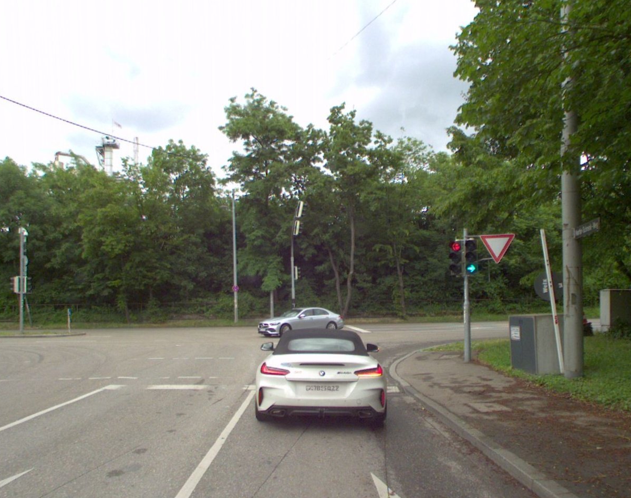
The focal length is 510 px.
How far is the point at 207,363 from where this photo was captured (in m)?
13.8

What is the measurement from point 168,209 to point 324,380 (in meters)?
36.0

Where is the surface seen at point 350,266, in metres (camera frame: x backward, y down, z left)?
(-39.60, 1.45, -2.57)

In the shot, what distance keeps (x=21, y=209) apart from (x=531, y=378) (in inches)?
1466

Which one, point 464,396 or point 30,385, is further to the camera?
point 30,385

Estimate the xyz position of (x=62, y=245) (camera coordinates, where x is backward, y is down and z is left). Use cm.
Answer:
(-3696, -16, 1847)

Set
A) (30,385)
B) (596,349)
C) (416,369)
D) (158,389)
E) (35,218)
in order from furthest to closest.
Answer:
(35,218) → (596,349) → (416,369) → (30,385) → (158,389)

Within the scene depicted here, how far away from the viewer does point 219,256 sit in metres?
43.6

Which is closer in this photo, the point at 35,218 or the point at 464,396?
the point at 464,396

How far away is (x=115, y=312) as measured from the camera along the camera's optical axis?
38876mm

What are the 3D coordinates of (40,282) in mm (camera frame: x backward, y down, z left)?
(-40506, 2730, 22300)

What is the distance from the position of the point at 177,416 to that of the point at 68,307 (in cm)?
3660

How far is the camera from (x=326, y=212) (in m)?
39.3

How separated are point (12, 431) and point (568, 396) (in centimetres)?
816

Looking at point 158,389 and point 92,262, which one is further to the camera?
point 92,262

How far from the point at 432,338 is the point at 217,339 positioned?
392 inches

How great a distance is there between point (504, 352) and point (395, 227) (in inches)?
957

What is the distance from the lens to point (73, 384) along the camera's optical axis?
10.4 meters

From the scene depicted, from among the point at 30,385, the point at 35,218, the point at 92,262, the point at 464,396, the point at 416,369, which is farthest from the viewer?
the point at 35,218

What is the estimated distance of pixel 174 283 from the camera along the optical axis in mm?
38844

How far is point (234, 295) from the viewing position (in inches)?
1613

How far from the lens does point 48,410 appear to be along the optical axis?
7670mm

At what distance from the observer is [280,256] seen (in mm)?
42904
